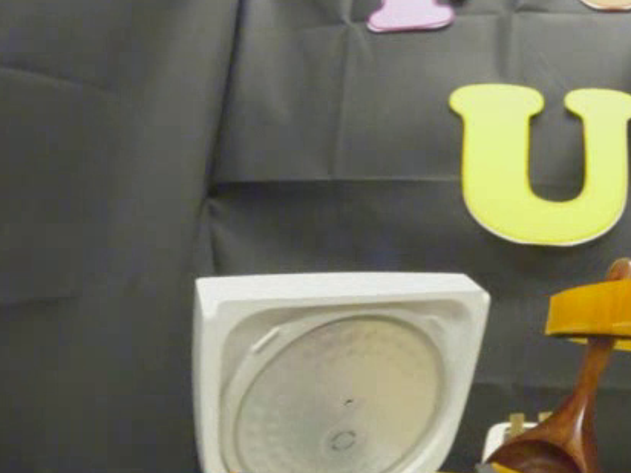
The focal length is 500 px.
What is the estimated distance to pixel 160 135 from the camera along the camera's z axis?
35.53 inches

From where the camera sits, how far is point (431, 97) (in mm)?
903

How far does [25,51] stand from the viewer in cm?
64.0

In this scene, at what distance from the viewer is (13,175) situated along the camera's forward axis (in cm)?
64.1

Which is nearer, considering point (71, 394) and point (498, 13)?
point (71, 394)

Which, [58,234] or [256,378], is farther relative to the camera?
[58,234]

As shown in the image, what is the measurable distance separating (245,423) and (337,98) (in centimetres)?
80.7

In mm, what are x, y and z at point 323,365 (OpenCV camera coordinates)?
(5, 109, 355)

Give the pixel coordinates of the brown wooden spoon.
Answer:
[575, 429]

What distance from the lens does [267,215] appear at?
0.980 m

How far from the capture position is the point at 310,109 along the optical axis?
3.241ft

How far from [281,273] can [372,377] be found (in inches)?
23.14

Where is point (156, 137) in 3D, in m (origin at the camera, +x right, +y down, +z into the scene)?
(-0.308, -0.220, 0.895)

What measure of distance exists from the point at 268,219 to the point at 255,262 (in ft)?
0.333

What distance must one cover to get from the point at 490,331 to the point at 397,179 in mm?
361

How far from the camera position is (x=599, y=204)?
2.492 ft

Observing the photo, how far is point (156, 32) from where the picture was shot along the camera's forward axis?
0.884 meters
